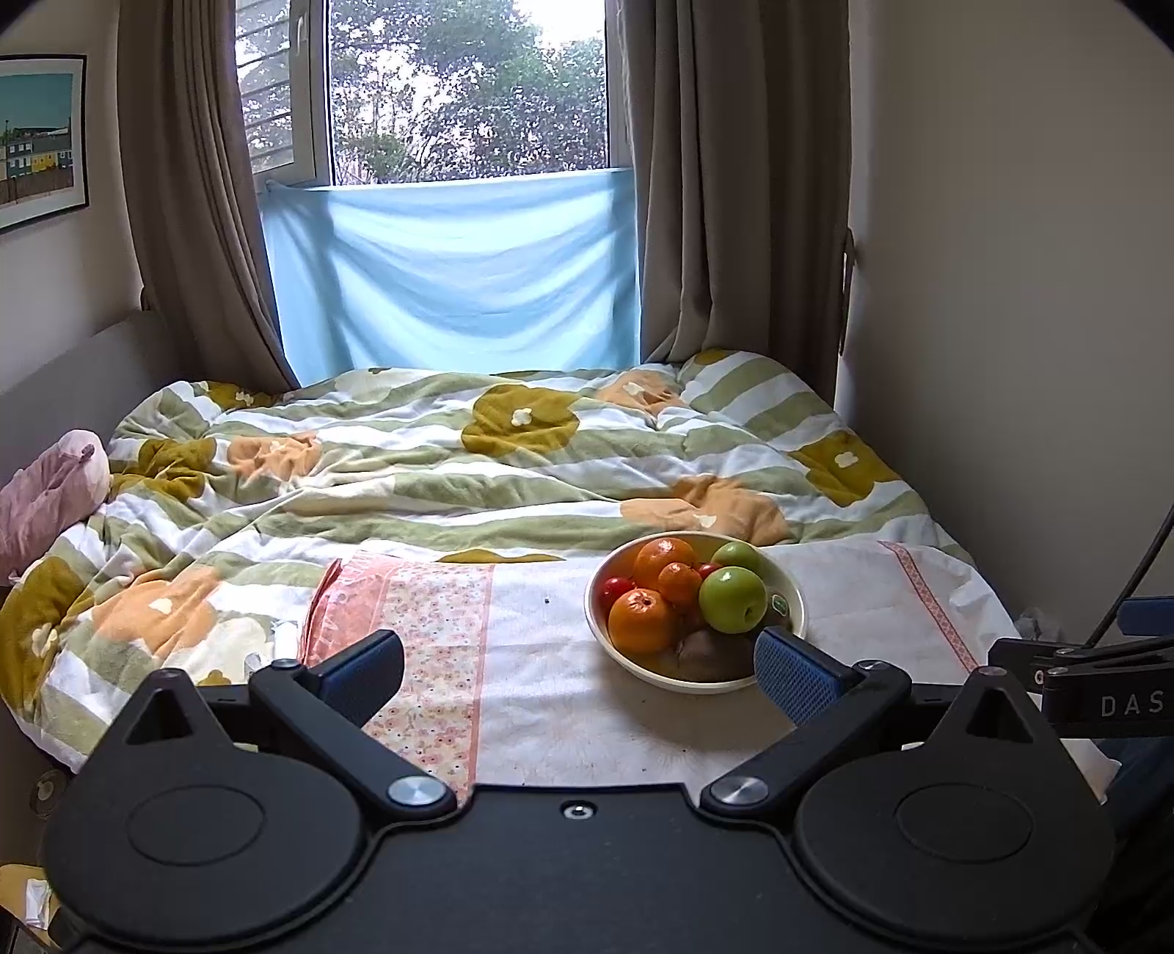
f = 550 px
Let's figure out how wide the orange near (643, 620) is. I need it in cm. About 5.6cm.
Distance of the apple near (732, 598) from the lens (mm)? About 406mm.
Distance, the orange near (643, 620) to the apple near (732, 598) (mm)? About 76mm.
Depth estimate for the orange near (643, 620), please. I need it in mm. About 435mm.
